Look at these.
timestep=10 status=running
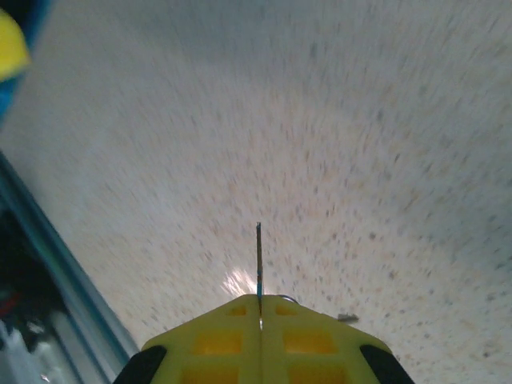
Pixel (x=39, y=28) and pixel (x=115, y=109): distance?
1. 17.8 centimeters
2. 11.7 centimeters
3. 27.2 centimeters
3
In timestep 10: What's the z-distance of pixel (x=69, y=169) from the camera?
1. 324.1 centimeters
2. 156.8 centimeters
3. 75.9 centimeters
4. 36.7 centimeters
4
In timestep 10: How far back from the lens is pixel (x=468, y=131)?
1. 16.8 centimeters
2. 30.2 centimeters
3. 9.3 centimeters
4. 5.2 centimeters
1
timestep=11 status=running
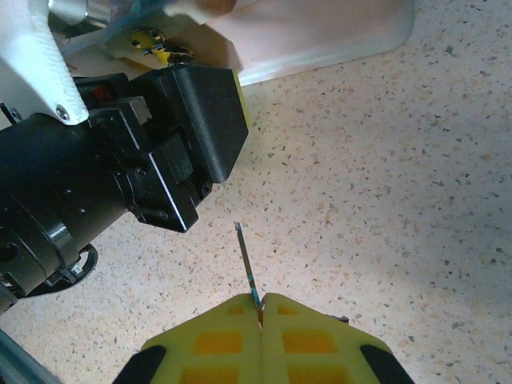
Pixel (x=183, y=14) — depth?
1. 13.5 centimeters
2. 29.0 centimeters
1
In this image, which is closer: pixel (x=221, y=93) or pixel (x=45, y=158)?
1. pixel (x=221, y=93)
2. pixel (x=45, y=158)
2
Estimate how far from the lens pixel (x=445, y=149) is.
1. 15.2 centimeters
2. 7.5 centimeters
1
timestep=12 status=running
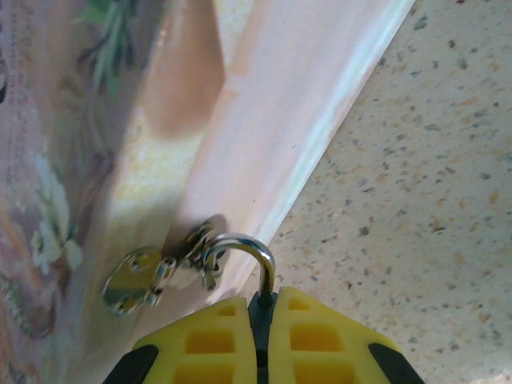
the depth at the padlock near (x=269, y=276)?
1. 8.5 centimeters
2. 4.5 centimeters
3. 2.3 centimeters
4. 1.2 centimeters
1
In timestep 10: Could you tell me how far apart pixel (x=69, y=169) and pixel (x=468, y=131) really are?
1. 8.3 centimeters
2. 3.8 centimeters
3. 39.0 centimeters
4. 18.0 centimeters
3
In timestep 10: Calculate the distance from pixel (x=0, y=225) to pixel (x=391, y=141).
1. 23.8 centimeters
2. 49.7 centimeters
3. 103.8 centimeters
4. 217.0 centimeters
2
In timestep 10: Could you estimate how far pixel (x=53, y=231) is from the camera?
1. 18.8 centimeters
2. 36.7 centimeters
2
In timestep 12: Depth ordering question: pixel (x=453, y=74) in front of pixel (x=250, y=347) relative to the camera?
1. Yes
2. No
2
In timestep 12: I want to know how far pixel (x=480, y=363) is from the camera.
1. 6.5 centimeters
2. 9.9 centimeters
2
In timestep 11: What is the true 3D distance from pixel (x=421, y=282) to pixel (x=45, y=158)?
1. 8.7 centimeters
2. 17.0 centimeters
2
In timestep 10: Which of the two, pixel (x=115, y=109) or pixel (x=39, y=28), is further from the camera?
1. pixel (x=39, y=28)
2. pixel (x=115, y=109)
1
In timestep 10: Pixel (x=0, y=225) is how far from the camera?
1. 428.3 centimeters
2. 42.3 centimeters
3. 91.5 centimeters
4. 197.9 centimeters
2
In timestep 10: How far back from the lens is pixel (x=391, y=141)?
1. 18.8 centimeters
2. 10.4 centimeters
1
